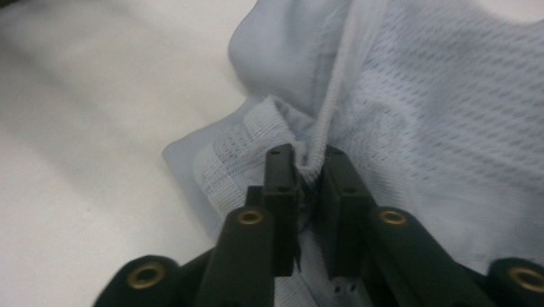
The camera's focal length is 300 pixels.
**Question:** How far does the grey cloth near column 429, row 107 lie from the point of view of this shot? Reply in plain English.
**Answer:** The depth of the grey cloth near column 429, row 107 is 11.8 cm.

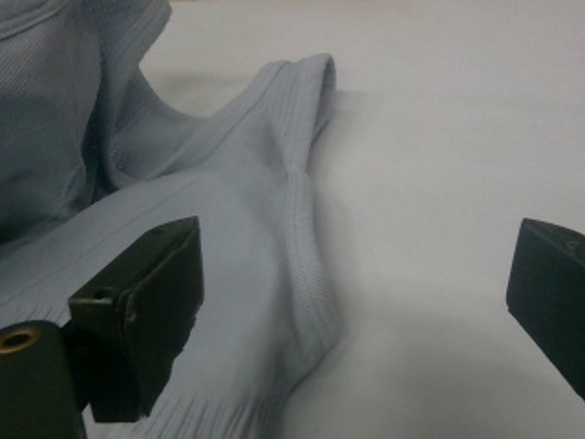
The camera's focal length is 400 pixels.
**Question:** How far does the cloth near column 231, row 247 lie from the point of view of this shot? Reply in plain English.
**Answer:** The depth of the cloth near column 231, row 247 is 20.7 cm.

